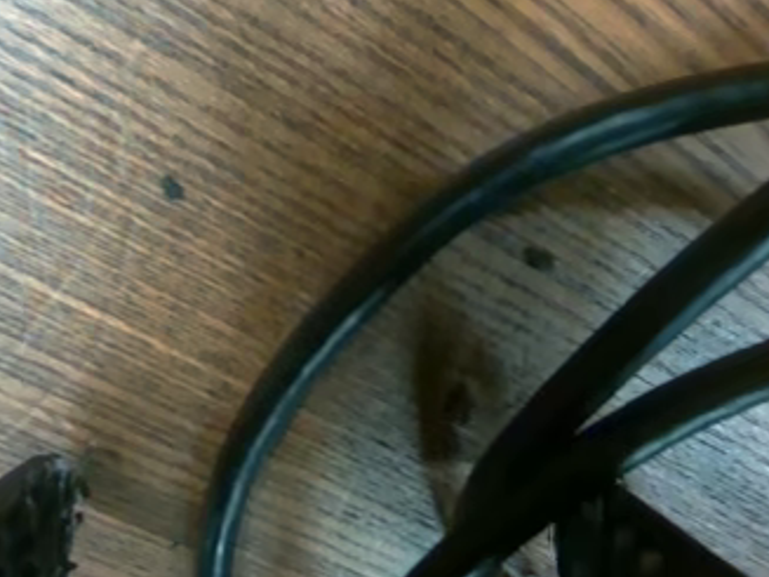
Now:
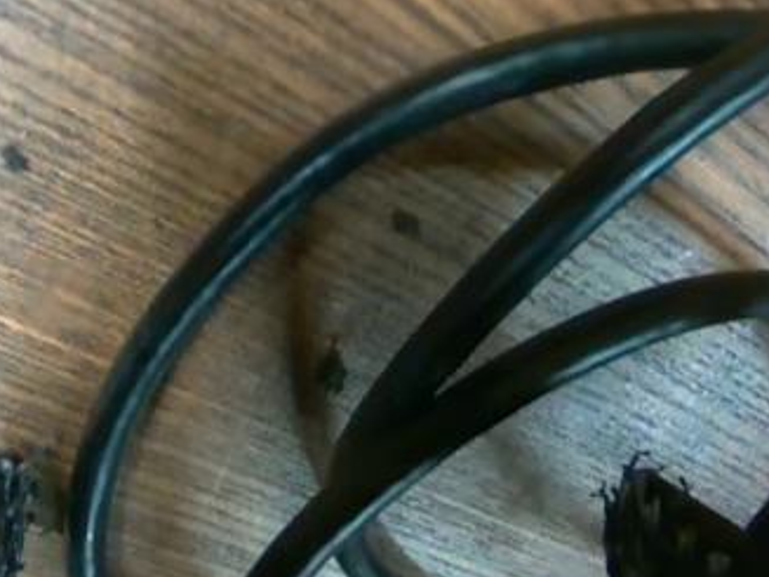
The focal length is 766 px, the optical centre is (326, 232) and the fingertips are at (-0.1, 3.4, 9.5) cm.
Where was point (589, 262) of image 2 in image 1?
[720, 302]
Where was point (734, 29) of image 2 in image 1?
out of view
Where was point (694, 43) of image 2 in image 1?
out of view
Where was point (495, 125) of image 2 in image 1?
[630, 164]
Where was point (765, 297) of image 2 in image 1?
out of view
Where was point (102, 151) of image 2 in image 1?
[252, 183]
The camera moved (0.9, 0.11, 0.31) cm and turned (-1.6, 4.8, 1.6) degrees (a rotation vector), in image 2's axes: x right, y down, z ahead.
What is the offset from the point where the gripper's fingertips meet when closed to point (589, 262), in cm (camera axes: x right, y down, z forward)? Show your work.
Match in image 1: (720, 302)
Lens distortion: small
With the camera's turn undone = (720, 302) rotated by (1.6, -4.8, -1.6) degrees = (643, 269)
Shift in x = 643 - 589 = 54 px
Pixels from centre = 643 - 326 = 317 px
Depth = (focal length * move right - pixels from centre * move ahead) / shift = (766 * 0.9 - 317 * 0.31) / 54 = (689.4 - 98.27) / 54 = 591.13 / 54 = 10.9 cm
Right of the camera = (x - centre x) * depth / focal length = (589 - 326) * 10.9 / 766 = 3.7 cm
Down from the camera = (y - centre y) * depth / focal length = (262 - 232) * 10.9 / 766 = 0.4 cm
Offset = (right, down, depth) - fingertips = (3.7, 0.4, 10.9) - (-0.1, 3.4, 9.5) = (3.8, -3.0, 1.4) cm
Between the fingers? no
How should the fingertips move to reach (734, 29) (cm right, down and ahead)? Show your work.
Match in image 1: out of view, so can't triangulate
Estimated depth ≈ 8.6 cm
Right of the camera = (x - centre x) * depth / focal length = (734 - 326) * 8.6 / 766 = 4.6 cm
Down from the camera = (y - centre y) * depth / focal length = (29 - 232) * 8.6 / 766 = -2.3 cm
Offset = (right, down, depth) - fingertips = (4.6, -2.3, 8.6) - (-0.1, 3.4, 9.5) = (4.7, -5.7, -0.9) cm
Between the fingers? no
